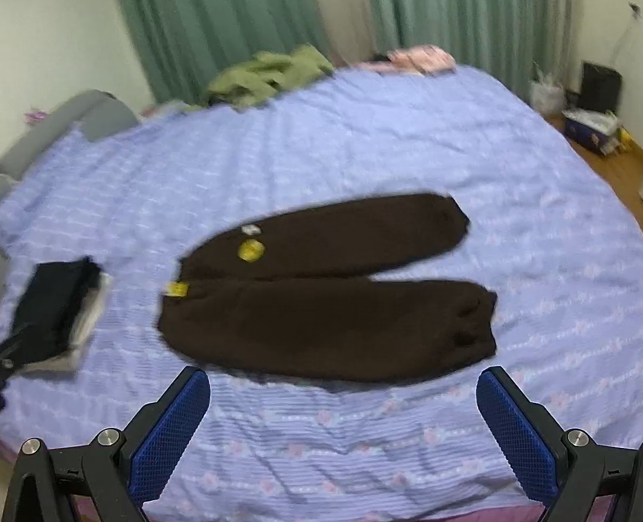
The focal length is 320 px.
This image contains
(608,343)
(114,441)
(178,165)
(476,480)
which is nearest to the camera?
(114,441)

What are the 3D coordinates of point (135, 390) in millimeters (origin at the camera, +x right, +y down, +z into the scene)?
(-314, 210, 448)

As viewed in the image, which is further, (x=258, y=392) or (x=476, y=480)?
(x=258, y=392)

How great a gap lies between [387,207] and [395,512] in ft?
1.545

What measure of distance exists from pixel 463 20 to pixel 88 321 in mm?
2424

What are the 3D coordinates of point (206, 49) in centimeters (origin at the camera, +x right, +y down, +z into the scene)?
(-81.9, -146.9, 181.3)

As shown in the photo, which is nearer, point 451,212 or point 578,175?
point 451,212

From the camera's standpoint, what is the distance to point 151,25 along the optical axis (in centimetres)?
159.4

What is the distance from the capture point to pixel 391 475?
1.013 feet

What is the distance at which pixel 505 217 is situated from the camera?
0.526m

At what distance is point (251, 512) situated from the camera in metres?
0.308

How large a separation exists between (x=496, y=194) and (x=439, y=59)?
37.05 inches

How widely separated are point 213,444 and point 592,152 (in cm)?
232.2

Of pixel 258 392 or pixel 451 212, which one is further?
pixel 451 212

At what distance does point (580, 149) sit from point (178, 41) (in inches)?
107.90

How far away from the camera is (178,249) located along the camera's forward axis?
643 mm

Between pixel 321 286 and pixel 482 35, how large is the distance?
2.195m

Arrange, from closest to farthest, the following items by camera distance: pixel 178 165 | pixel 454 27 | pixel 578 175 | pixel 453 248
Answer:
pixel 453 248
pixel 578 175
pixel 178 165
pixel 454 27

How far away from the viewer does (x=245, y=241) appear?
578mm

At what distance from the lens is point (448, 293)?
1.308ft

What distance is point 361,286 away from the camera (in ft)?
1.432

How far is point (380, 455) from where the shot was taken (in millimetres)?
328

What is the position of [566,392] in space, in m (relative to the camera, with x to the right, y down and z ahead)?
(0.306, 0.164, 0.300)
